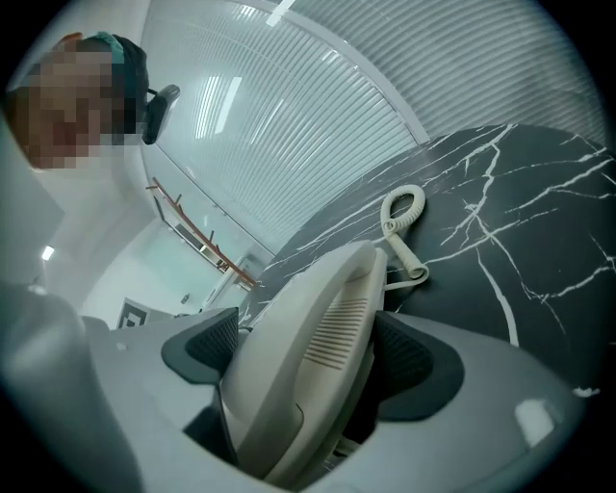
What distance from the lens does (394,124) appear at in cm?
33.5

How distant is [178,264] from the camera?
8.286 ft

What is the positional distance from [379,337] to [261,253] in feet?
4.004

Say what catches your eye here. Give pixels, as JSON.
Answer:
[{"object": "cord", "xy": [399, 218]}, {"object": "handset", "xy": [281, 351]}]

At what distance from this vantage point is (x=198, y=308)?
2.535 metres

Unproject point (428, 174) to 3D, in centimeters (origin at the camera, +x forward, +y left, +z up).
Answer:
(19.9, -21.3, 12.2)

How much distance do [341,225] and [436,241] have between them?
21.6 centimetres

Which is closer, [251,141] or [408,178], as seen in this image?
[408,178]

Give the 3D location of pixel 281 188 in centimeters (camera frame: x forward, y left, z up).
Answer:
(68.3, 13.0, 27.4)

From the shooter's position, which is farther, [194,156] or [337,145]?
[194,156]

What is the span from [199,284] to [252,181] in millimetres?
3133

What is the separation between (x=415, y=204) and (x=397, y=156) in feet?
0.982

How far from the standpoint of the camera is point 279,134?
1.642ft

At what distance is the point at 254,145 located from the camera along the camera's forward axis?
0.570 meters

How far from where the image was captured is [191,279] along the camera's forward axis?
2620 millimetres

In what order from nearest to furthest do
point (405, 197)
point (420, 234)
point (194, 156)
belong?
1. point (420, 234)
2. point (405, 197)
3. point (194, 156)

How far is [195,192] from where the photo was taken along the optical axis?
100.0 cm

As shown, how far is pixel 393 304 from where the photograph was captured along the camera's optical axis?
121mm
